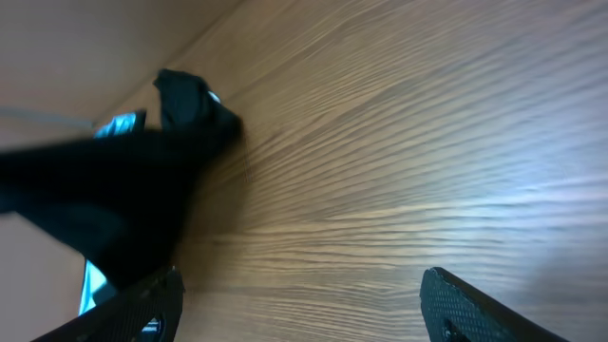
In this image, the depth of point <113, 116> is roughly eighty-two centimetres.
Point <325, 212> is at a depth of thirty-four centimetres.
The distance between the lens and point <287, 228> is thirty-seven centimetres.
